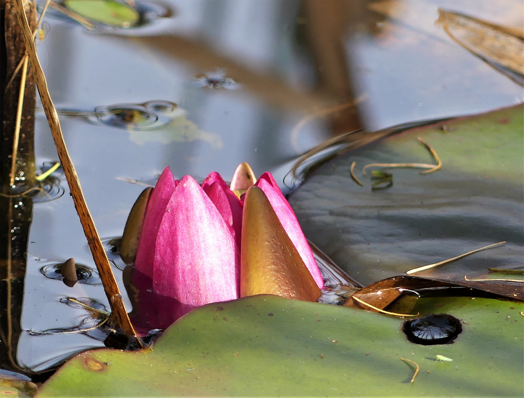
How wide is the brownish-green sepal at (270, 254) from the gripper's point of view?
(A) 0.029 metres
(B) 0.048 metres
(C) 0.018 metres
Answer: (C)
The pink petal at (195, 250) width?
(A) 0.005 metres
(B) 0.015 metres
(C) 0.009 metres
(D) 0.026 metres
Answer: (D)
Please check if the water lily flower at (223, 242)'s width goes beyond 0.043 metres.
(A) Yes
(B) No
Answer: (A)
